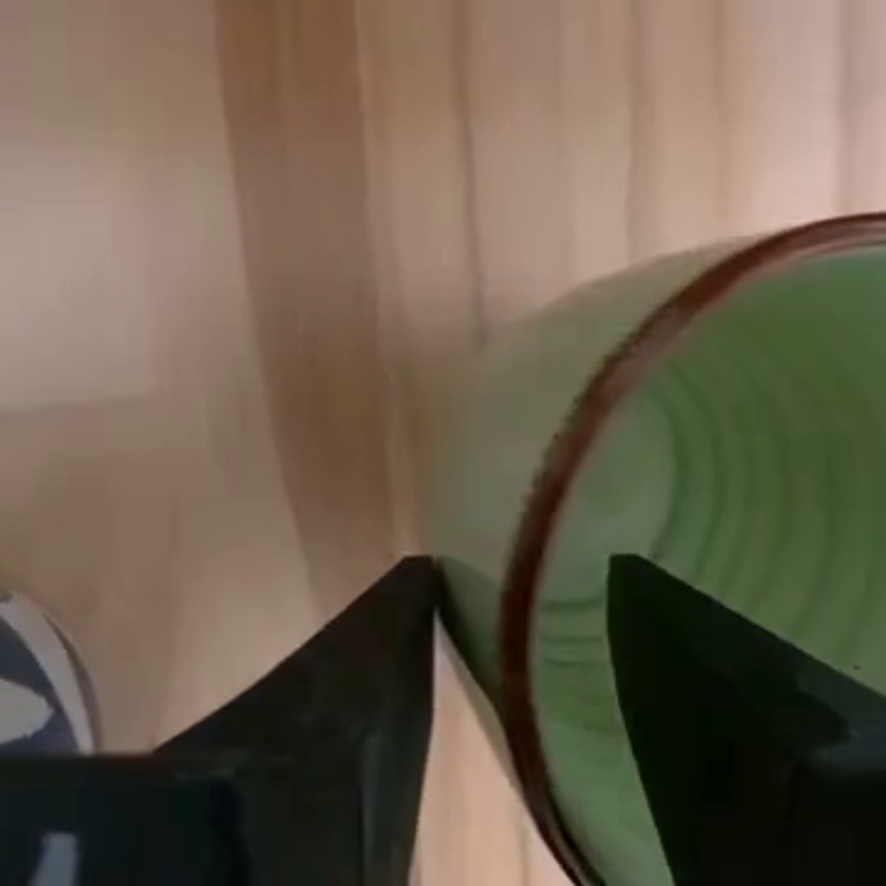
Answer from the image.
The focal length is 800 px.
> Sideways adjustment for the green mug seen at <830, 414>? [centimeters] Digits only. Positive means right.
+5.1
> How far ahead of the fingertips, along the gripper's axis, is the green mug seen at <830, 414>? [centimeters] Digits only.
2.9
